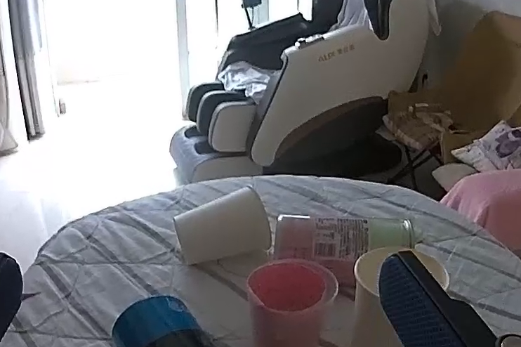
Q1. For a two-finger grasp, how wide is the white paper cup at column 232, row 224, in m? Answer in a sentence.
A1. A gripper closing on the white paper cup at column 232, row 224 needs an opening of about 0.059 m.

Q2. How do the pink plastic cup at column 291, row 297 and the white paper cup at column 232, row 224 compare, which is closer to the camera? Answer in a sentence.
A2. Between the pink plastic cup at column 291, row 297 and the white paper cup at column 232, row 224, the one closer to the camera is the pink plastic cup.

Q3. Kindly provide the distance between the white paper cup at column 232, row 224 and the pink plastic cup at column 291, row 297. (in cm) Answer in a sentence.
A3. The direct distance between the white paper cup at column 232, row 224 and the pink plastic cup at column 291, row 297 works out to 10.5 cm.

